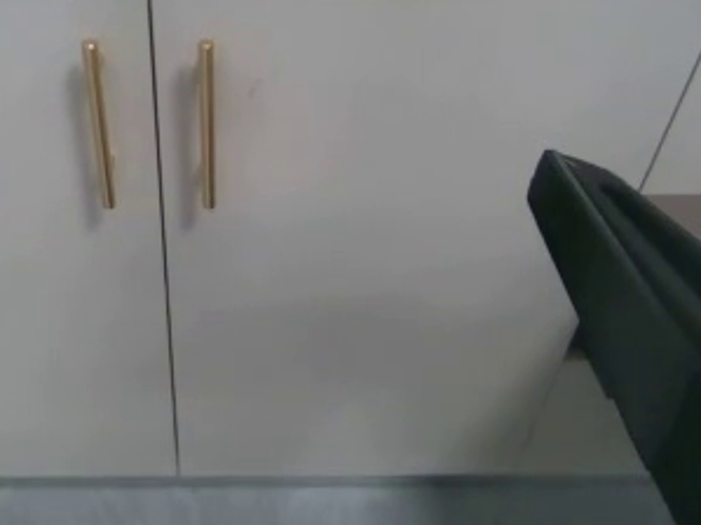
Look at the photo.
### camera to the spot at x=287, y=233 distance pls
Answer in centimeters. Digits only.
67.8

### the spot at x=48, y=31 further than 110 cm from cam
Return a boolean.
False

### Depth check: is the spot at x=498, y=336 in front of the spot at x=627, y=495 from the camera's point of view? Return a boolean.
True

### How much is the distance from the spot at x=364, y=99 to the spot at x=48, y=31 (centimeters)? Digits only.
23.6

